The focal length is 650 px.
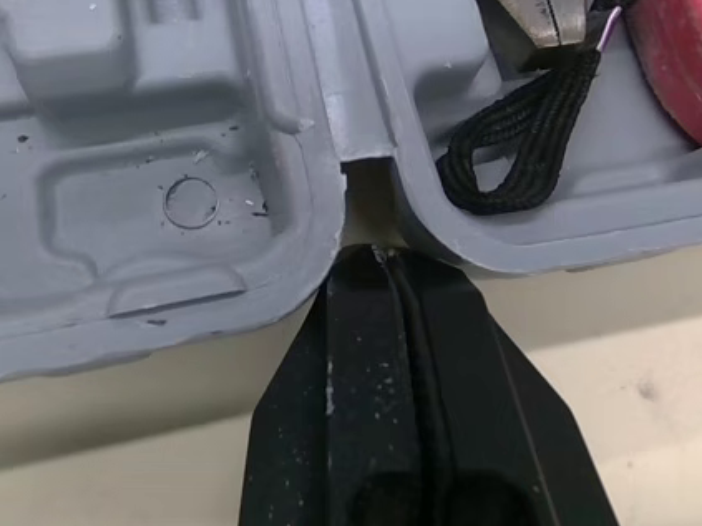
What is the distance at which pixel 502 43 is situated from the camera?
0.342 ft

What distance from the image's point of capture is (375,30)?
0.086 m

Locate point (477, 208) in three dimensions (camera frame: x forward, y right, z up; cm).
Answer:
(8.7, 1.7, 0.7)

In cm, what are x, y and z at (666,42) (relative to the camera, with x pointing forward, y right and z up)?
(10.7, 5.3, 3.7)

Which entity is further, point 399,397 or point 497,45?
point 497,45

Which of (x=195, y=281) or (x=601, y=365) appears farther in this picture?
(x=601, y=365)

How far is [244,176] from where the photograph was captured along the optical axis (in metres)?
0.096

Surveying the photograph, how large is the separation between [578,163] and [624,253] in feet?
0.087

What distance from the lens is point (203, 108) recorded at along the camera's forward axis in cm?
9.4

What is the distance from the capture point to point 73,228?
91mm

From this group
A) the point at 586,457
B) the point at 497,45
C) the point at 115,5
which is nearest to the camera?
the point at 586,457

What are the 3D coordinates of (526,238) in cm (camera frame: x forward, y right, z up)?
(8.3, 2.2, 0.3)

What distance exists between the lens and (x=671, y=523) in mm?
101

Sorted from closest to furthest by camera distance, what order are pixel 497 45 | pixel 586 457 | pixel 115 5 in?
pixel 586 457 < pixel 115 5 < pixel 497 45

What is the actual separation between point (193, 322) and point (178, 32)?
44 mm

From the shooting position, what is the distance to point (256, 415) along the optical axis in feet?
0.224

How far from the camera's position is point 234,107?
0.095 metres

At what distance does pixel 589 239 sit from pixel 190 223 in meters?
0.055

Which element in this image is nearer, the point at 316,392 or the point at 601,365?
the point at 316,392

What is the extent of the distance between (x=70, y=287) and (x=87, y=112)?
0.025m

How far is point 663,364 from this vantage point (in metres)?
0.107

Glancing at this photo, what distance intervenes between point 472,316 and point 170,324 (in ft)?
0.117
